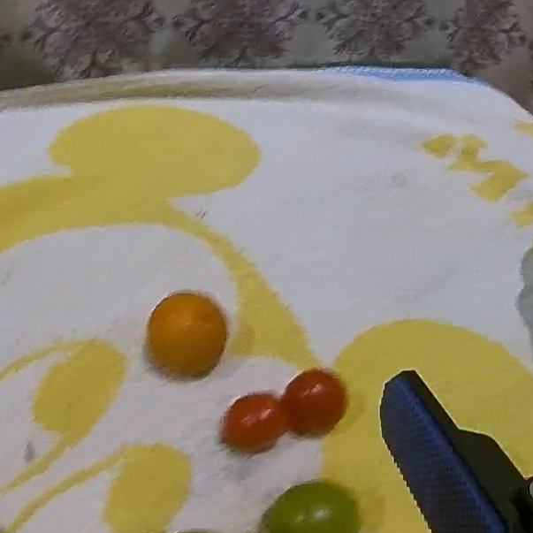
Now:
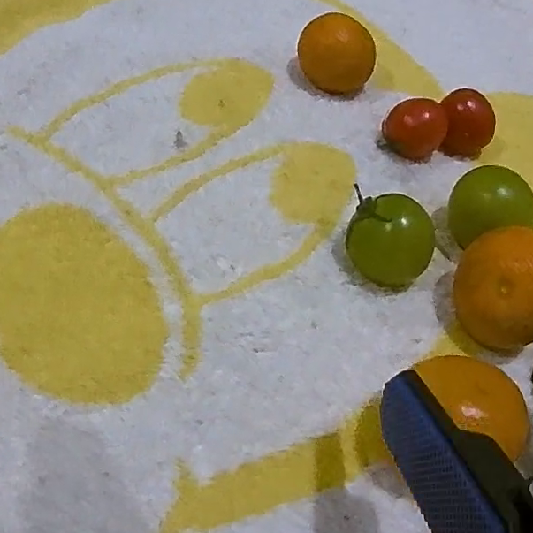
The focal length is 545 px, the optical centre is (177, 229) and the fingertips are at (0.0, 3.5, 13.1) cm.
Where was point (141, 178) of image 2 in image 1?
out of view
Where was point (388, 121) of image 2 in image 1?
[228, 418]
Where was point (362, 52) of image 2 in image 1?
[207, 335]
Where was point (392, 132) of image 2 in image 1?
[230, 431]
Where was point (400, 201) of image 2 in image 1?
out of view
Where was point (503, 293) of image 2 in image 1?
out of view
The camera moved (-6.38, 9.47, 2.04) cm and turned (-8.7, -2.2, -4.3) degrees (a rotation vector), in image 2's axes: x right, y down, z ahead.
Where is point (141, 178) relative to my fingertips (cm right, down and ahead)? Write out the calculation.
Match in image 1: out of view, so can't triangulate
Estimated depth ≈ 20.0 cm
Right of the camera = (x - centre x) · depth / focal length = (141 - 177) · 20.0 / 545 = -1.3 cm
Down from the camera = (y - centre y) · depth / focal length = (178 - 229) · 20.0 / 545 = -1.9 cm
From the fingertips = (right, down, depth) - fingertips = (-1.3, -1.9, 20.0) - (0.0, 3.5, 13.1) = (-1.3, -5.4, 6.9) cm
Would closing now pinch that exact spot? no
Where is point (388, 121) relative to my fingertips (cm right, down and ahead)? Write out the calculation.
Match in image 1: (228, 418)
Lens distortion: too large to triangulate
Estimated depth ≈ 21.3 cm
Right of the camera ≈ 8.8 cm
Down from the camera ≈ -4.5 cm
From the fingertips = (right, down, depth) - fingertips = (8.8, -4.5, 21.3) - (0.0, 3.5, 13.1) = (8.8, -8.0, 8.2) cm
Would closing now pinch that exact spot? no
